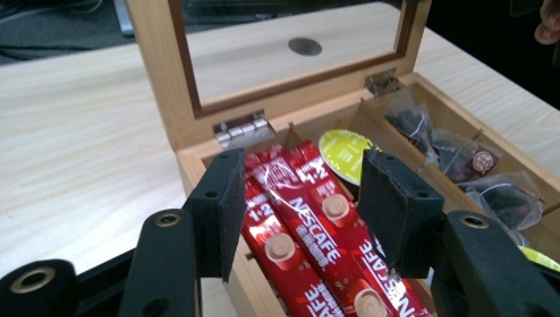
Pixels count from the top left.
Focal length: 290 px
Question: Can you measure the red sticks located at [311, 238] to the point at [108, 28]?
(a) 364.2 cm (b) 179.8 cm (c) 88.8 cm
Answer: b

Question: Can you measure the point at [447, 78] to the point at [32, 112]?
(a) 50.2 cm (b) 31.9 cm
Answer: a

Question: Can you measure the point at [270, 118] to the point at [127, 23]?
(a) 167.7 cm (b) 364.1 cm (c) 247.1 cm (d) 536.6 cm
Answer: a

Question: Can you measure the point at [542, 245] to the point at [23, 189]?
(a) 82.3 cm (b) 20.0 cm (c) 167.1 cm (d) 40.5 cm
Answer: d

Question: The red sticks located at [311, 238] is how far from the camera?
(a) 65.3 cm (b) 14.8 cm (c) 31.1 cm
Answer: b

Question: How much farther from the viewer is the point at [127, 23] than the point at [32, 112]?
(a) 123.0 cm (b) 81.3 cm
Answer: a

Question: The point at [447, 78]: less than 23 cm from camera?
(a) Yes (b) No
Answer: b

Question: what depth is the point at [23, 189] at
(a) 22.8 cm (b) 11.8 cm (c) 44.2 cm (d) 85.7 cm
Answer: a

